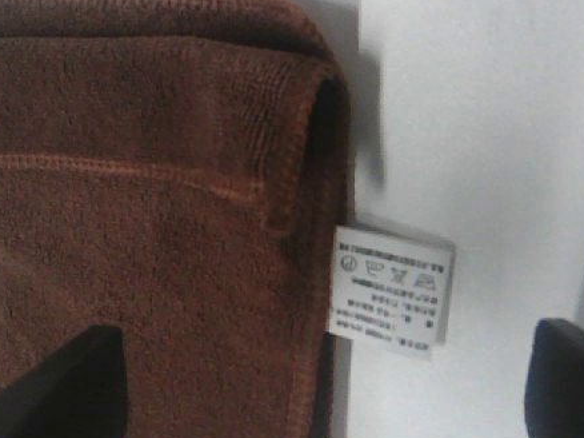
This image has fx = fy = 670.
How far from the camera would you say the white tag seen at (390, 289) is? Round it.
0.14 m
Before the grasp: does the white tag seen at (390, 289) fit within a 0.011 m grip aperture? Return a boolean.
false
